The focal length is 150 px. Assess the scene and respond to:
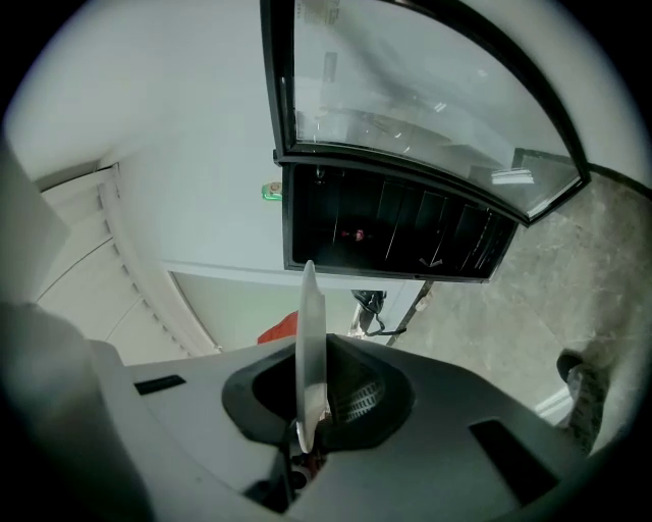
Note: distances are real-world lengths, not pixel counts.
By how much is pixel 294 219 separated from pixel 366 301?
916 millimetres

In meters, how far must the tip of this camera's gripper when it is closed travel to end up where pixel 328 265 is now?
0.428

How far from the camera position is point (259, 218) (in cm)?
78.1

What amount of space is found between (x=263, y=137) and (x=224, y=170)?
258 mm

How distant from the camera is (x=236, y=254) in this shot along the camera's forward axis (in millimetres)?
907

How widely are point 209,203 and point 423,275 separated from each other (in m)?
1.112

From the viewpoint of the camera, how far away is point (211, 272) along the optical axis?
100.0 cm

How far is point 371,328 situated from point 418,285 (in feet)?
1.981

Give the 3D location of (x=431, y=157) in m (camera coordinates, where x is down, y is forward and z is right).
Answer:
(-0.265, 0.313, 0.282)

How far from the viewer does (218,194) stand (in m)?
0.693

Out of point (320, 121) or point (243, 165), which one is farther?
point (243, 165)

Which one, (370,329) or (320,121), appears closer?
(320,121)

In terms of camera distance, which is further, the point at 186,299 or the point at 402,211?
the point at 186,299

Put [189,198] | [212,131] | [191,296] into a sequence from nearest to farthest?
[212,131], [189,198], [191,296]

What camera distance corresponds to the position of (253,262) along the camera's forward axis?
943mm

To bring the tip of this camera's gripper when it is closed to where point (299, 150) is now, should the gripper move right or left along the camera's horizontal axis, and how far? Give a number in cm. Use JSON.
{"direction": "left", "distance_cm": 5.0}

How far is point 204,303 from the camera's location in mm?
1410

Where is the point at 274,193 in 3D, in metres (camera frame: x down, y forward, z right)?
(-0.240, 0.528, -0.182)

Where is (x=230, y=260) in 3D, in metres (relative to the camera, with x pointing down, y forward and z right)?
(0.013, 0.934, -0.621)

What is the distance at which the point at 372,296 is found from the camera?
3.672 ft

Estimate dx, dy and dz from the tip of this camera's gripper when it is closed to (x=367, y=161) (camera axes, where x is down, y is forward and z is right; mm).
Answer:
(-281, 214, 108)

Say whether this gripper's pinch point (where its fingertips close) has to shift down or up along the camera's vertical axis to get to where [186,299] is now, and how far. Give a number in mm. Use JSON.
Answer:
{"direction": "down", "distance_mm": 415}

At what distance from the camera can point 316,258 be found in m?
0.553

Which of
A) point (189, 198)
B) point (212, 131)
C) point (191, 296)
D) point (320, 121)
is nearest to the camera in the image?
point (320, 121)

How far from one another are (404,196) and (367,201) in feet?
0.636

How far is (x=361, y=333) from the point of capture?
1.487 meters
